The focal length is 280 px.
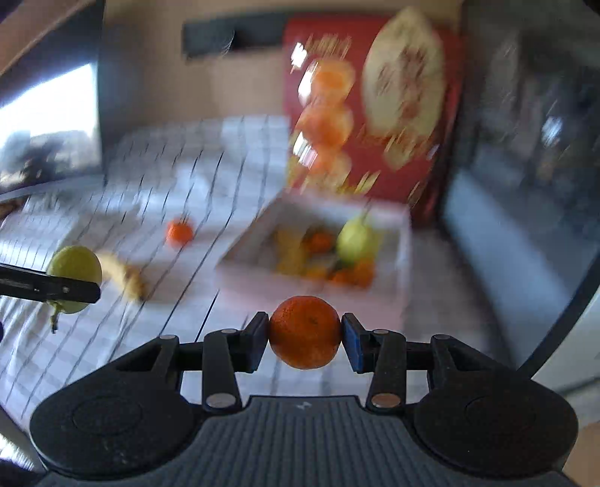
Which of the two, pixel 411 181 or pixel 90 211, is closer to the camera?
pixel 411 181

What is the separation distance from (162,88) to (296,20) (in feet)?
1.046

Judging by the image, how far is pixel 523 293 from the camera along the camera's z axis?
0.683 ft

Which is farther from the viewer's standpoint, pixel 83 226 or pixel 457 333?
pixel 83 226

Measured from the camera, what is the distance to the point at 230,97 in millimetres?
472

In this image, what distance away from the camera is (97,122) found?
0.380 meters

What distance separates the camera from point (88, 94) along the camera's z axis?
35.0 centimetres

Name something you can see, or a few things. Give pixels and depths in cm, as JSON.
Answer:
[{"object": "mandarin", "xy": [305, 332], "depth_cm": 11.1}, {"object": "pale pink box", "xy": [403, 240], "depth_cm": 34.1}, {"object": "banana", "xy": [126, 275], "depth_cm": 31.8}, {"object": "red carton", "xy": [375, 112], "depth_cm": 35.6}, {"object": "checked cloth", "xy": [210, 187], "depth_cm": 49.9}]

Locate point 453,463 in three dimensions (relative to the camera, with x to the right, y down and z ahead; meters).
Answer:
(0.027, 0.039, 0.035)

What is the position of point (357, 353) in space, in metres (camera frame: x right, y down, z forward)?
(0.019, 0.037, 0.093)

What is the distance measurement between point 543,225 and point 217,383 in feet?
1.246

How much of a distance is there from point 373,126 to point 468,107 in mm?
172

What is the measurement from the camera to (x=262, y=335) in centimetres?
10.9

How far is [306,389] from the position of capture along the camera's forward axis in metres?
0.240

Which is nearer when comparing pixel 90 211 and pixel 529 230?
pixel 529 230

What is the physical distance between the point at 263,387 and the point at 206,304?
0.136m

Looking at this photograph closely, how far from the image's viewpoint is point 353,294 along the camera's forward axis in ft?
0.828

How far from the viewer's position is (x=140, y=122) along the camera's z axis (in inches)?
20.09
